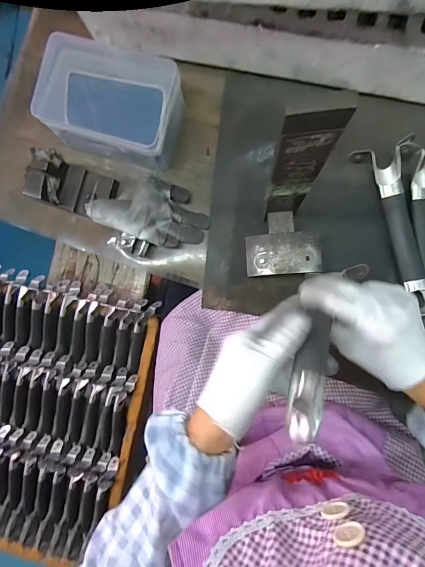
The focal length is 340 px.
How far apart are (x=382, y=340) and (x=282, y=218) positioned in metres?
0.185

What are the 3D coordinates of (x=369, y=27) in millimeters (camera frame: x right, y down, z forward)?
(178, -290, 383)

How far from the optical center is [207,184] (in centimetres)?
48.7

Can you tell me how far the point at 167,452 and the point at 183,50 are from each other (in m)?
0.498

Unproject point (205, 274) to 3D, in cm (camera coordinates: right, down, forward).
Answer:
(-1.0, -1.3, 48.3)

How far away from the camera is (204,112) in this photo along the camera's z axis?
19.60 inches

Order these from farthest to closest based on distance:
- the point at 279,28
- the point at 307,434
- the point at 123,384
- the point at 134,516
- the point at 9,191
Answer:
the point at 123,384 → the point at 9,191 → the point at 279,28 → the point at 134,516 → the point at 307,434

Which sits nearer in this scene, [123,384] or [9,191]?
[9,191]

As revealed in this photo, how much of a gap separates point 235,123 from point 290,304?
0.965ft

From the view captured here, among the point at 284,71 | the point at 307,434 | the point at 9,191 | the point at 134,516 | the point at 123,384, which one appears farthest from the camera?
the point at 123,384

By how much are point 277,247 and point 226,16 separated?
0.277m

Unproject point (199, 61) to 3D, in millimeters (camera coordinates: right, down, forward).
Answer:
(-18, -313, 477)

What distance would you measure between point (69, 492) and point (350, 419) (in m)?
0.615

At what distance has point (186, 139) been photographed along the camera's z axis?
0.499 metres

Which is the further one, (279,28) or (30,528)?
(30,528)

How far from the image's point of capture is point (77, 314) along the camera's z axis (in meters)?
0.718

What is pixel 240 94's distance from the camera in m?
0.486

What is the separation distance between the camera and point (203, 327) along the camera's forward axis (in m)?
0.579

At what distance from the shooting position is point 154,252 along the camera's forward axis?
480 mm

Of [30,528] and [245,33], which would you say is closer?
[245,33]

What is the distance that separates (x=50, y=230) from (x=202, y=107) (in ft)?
0.954

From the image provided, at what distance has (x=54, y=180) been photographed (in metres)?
0.458

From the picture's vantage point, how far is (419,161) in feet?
1.381
